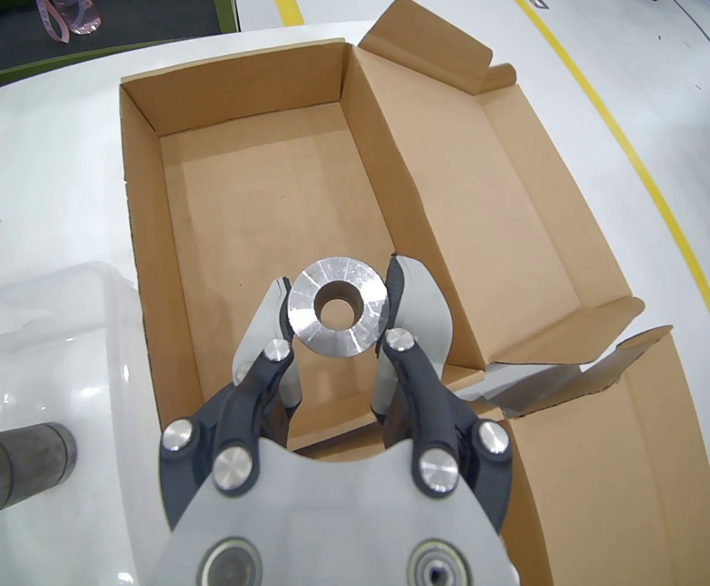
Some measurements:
Prompt: Is the open cardboard box at 249,187 farther from the camera than point 126,501, or is it the other way around?
Options: point 126,501 | the open cardboard box at 249,187
Response: the open cardboard box at 249,187

Prompt: Please identify which of point 208,85 and point 157,422 is nearest the camera.
Options: point 208,85 | point 157,422
Response: point 157,422

Prompt: How far from the camera would you say point 97,363 is?
Options: 8.8 in | 18.7 in | 39.9 in
Response: 8.8 in

